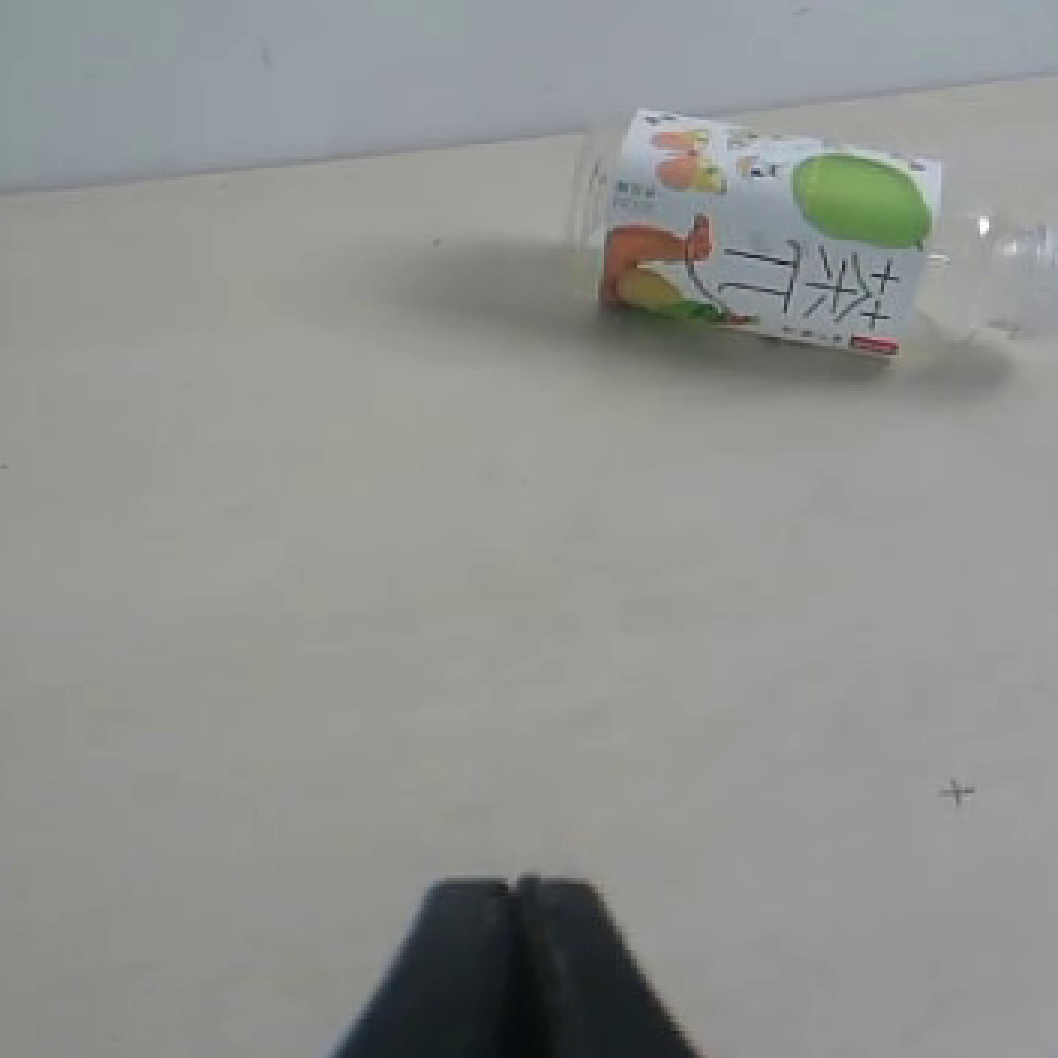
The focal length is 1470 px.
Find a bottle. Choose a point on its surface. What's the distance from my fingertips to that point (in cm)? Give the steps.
Where the fingertips would meet: pixel (532, 988), depth ≈ 12.0 cm
Bottle: pixel (795, 238), depth ≈ 50.2 cm
Ahead = object depth − fingertip depth = 50.2 − 12.0 = 38.2 cm
Right of the fingertips ≈ 9.4 cm
Down from the fingertips ≈ -15.2 cm
Distance = √(ahead² + right² + down²) = √(38.2² + 9.4² + (-15.2)²) = 42.2 cm
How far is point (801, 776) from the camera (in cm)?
38.5
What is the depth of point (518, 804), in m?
0.371
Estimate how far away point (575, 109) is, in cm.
65.7
